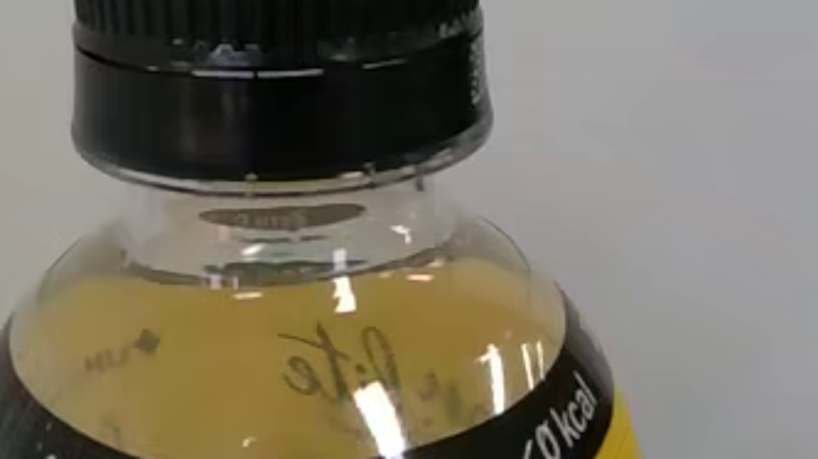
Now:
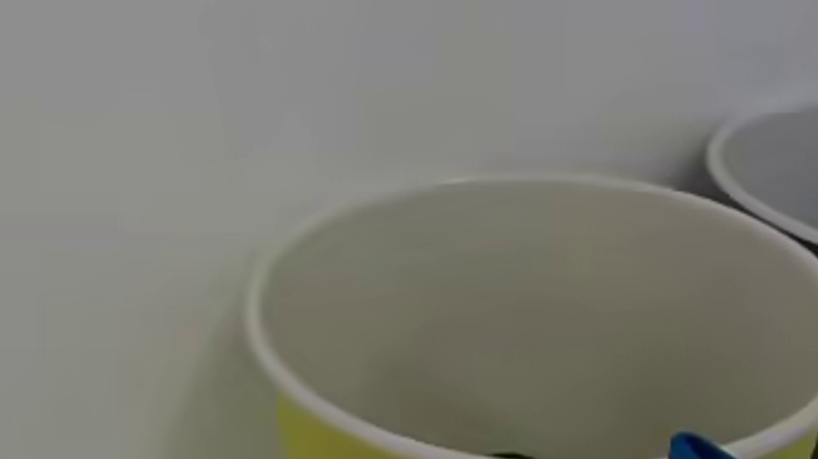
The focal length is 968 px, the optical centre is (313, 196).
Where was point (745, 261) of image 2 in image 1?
out of view
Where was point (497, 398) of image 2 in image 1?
out of view
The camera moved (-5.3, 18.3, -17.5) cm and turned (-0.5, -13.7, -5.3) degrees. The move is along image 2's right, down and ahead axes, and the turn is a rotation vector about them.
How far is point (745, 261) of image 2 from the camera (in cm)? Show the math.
Match in image 1: out of view, so can't triangulate
Depth ≈ 37.4 cm
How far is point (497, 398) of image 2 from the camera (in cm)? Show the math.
Match in image 1: out of view, so can't triangulate
Depth ≈ 45.7 cm
